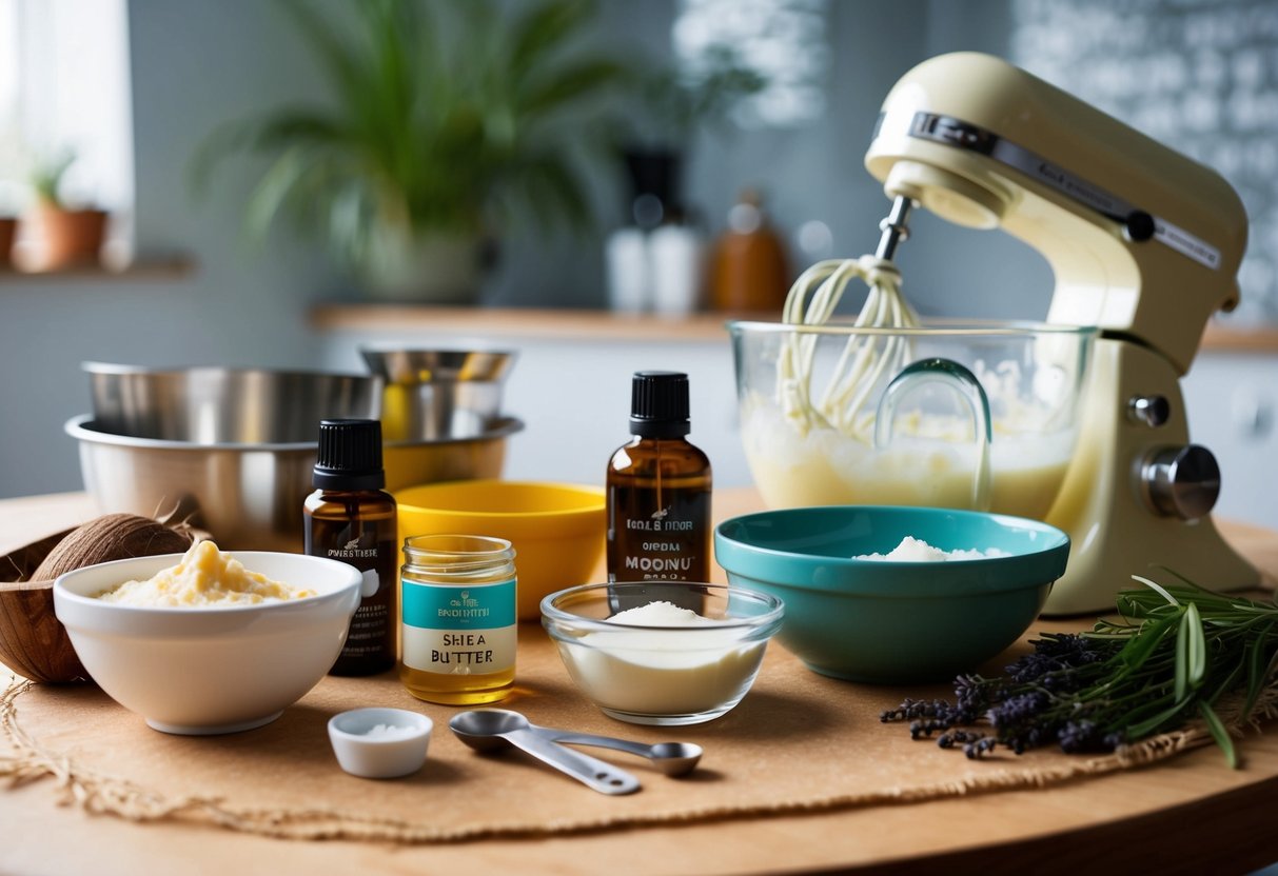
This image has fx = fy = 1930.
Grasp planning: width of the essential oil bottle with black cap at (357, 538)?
around 4.5 centimeters
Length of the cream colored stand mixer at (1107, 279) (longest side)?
around 33.1 centimeters
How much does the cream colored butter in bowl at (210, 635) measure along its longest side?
around 12.0 centimeters
